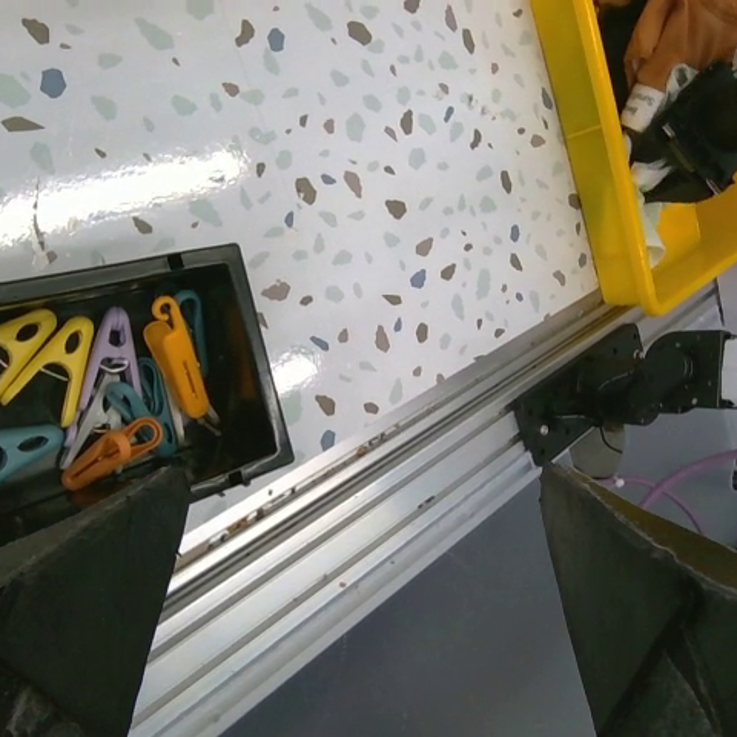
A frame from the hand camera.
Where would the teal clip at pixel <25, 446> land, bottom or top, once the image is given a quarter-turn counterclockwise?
bottom
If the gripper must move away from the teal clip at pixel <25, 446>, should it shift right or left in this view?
right
